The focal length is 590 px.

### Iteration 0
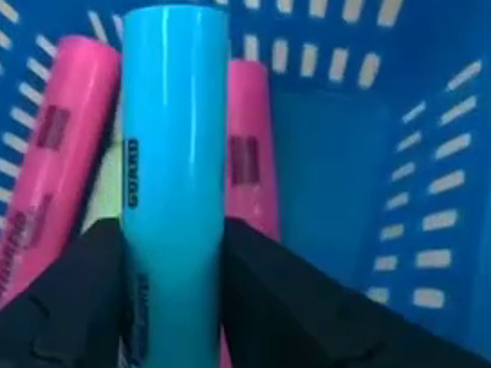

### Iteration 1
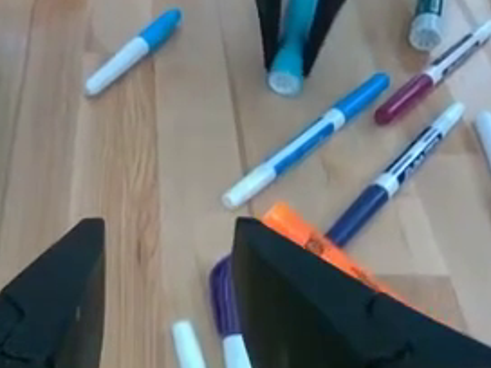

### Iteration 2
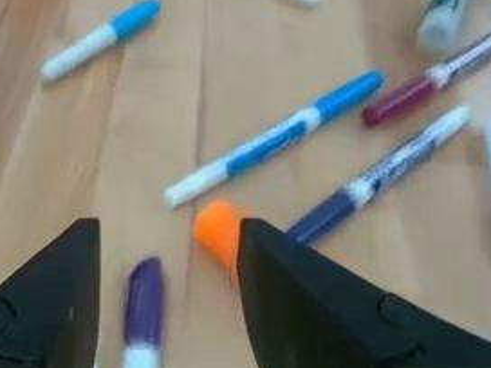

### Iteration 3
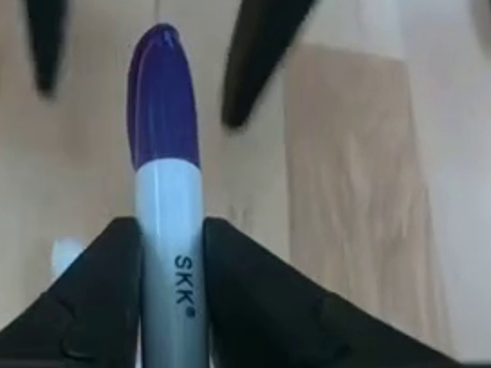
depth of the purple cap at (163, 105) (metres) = 0.111
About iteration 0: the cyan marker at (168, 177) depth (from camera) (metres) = 0.090
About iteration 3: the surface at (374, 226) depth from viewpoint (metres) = 0.183
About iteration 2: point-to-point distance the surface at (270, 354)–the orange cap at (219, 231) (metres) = 0.141
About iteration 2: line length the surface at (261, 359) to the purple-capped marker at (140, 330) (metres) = 0.119
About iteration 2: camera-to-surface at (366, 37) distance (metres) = 0.351
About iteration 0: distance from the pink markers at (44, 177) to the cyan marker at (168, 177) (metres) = 0.064
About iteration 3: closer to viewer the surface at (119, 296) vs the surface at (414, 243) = surface at (119, 296)
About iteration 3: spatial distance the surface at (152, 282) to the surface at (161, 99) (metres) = 0.036
